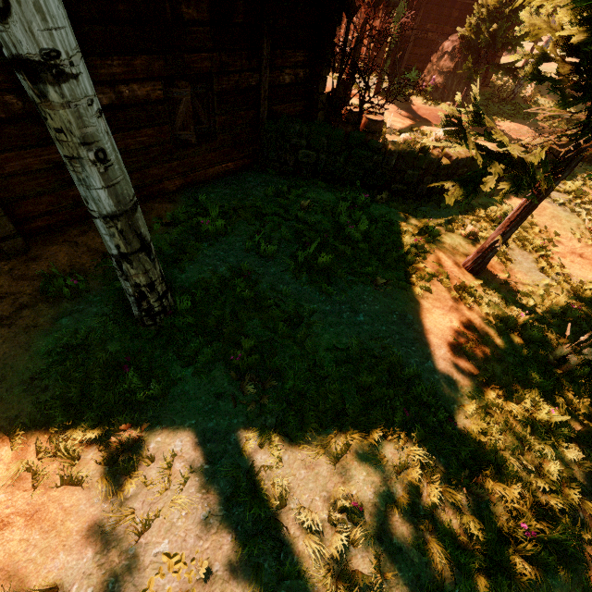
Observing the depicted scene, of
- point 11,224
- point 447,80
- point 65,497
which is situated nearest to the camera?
point 65,497

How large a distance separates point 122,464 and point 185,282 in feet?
9.10

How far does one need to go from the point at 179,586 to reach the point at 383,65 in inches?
735

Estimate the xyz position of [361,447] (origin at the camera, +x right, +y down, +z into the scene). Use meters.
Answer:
(0.81, 1.88, 3.67)

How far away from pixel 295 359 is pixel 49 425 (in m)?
3.00

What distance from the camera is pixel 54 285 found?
4527 mm

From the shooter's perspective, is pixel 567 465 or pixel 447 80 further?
pixel 447 80

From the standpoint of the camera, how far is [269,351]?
14.4 feet

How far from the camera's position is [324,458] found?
3.53 metres

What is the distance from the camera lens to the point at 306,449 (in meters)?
3.55

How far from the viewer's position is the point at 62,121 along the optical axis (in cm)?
230

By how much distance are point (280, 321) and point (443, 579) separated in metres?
3.50

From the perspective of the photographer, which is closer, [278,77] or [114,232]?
[114,232]

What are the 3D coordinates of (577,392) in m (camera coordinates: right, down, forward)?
(4.52, 1.55, 4.75)

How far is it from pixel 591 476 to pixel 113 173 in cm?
685

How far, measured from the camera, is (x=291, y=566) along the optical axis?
2859 mm

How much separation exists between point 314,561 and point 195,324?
3.16 m

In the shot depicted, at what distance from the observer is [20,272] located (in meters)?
4.76

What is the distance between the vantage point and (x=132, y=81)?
505 centimetres

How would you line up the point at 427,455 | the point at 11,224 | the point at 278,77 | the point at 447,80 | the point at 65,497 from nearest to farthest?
the point at 65,497
the point at 427,455
the point at 11,224
the point at 278,77
the point at 447,80

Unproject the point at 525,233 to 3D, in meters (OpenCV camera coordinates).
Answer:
(6.14, -1.67, 7.91)

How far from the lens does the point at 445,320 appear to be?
210 inches

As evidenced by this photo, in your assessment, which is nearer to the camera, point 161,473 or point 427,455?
point 161,473
